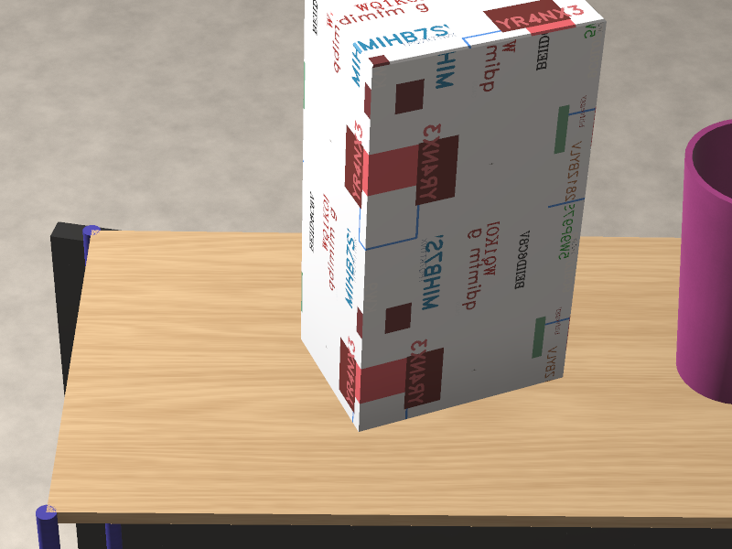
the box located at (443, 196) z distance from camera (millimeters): 737
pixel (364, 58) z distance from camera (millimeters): 692
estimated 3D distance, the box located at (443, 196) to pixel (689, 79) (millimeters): 2510
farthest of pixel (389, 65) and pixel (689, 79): pixel (689, 79)
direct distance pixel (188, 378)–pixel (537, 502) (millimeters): 163
